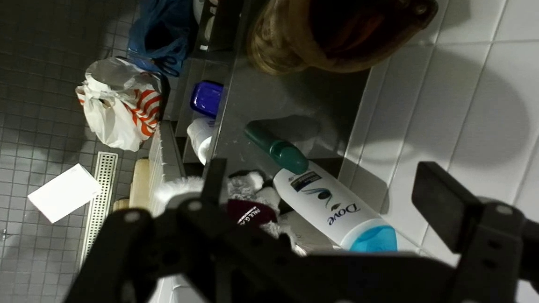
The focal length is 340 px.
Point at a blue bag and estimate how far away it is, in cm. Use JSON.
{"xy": [157, 16], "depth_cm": 101.4}
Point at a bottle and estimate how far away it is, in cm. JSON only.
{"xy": [313, 192], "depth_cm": 42.6}
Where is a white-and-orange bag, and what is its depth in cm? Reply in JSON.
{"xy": [120, 96], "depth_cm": 101.2}
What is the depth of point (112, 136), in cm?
120.1
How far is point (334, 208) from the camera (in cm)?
38.4
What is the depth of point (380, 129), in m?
0.471
